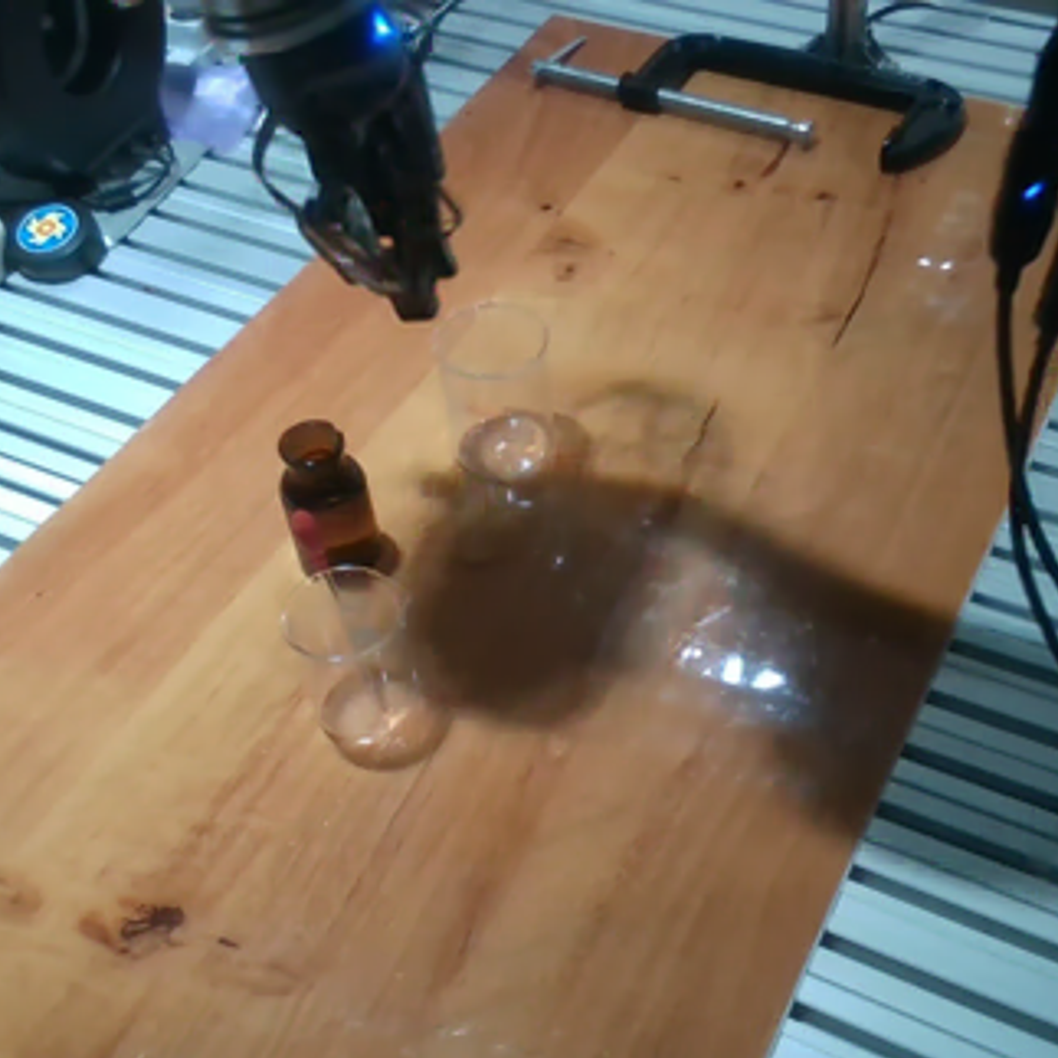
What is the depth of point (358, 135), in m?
0.745
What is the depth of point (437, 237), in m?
0.832
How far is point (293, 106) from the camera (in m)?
0.717
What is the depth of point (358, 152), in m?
0.745
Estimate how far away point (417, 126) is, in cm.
81.2
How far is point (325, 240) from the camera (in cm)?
74.2
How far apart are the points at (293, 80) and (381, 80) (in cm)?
4.2
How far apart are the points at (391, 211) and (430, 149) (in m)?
0.070
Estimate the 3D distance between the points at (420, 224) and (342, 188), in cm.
8.9
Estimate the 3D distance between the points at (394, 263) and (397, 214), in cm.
2.7
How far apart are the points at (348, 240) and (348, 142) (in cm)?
4.8
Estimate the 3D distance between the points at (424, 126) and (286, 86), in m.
0.115
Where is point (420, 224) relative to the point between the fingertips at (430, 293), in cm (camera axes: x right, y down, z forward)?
-0.4, -3.6, -1.1
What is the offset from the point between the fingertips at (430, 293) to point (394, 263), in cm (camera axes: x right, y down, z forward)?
-1.2, -0.5, -5.5
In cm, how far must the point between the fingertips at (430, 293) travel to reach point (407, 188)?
5.7
